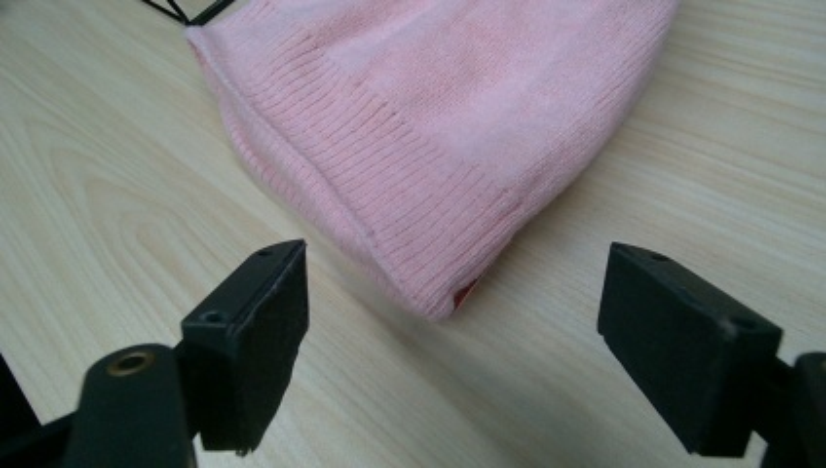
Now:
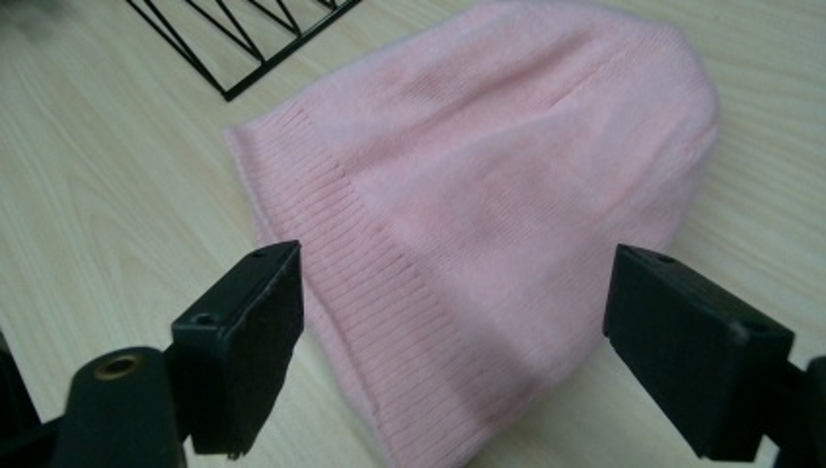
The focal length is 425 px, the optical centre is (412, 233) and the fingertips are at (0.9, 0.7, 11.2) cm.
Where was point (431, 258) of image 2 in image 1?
[416, 103]
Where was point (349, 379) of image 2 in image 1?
[339, 219]
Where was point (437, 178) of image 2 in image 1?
[414, 26]
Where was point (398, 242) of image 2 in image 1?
[380, 91]
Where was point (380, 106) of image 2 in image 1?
out of view
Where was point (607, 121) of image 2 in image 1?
out of view
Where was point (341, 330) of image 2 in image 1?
[327, 177]
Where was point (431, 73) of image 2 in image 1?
out of view
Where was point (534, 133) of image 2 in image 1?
out of view
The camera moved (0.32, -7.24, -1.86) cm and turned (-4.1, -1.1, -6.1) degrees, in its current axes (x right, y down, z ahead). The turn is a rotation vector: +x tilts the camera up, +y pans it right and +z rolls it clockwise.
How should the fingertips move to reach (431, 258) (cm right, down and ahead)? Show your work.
Match in image 1: (416, 103)
Lens distortion: small
Corrected for the turn = (416, 103) rotated by (4.1, 1.1, 6.1) degrees = (440, 71)
Parallax in y = 71 − 258 = -187 px
Pixels from centre = 71 − 233 = -162 px
Depth = (focal length × move down − pixels from centre × move ahead) ÷ parallax = (425 × (-7.24) − (-162) × (-1.86)) ÷ (-187) = (-3077 − 301.32) ÷ (-187) = -3378.32 ÷ (-187) = 18.1 cm
Right of the camera = (x − centre x) × depth ÷ focal length = (431 − 412) × 18.1 ÷ 425 = 0.8 cm
Down from the camera = (y − centre y) × depth ÷ focal length = (258 − 233) × 18.1 ÷ 425 = 1.1 cm
Offset = (right, down, depth) − fingertips = (0.8, 1.1, 18.1) − (0.9, 0.7, 11.2) = (-0.1, 0.4, 6.9) cm
Between the fingers? no
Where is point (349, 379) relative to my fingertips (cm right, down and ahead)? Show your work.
Match in image 1: (339, 219)
Lens distortion: small
Corrected for the turn = (339, 219) rotated by (4.1, 1.1, 6.1) degrees = (351, 181)
Parallax in y = 181 − 379 = -198 px
Pixels from centre = 181 − 233 = -52 px
Depth = (focal length × move down − pixels from centre × move ahead) ÷ parallax = (425 × (-7.24) − (-52) × (-1.86)) ÷ (-198) = (-3077 − 96.72) ÷ (-198) = -3173.72 ÷ (-198) = 16.0 cm
Right of the camera = (x − centre x) × depth ÷ focal length = (349 − 412) × 16.0 ÷ 425 = -2.4 cm
Down from the camera = (y − centre y) × depth ÷ focal length = (379 − 233) × 16.0 ÷ 425 = 5.5 cm
Offset = (right, down, depth) − fingertips = (-2.4, 5.5, 16.0) − (0.9, 0.7, 11.2) = (-3.3, 4.8, 4.8) cm
Between the fingers? no
